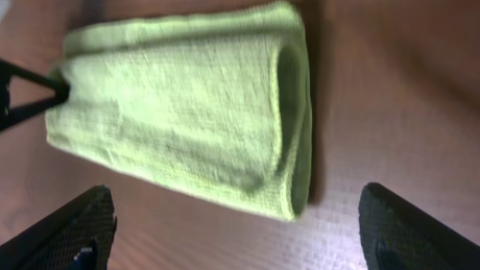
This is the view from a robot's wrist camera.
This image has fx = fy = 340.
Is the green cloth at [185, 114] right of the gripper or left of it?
Left.
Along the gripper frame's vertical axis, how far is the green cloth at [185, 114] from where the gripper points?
Down: 30 millimetres.
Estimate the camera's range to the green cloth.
207 millimetres.
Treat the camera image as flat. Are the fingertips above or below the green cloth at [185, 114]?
Below.
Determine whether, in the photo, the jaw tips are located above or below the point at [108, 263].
Above.
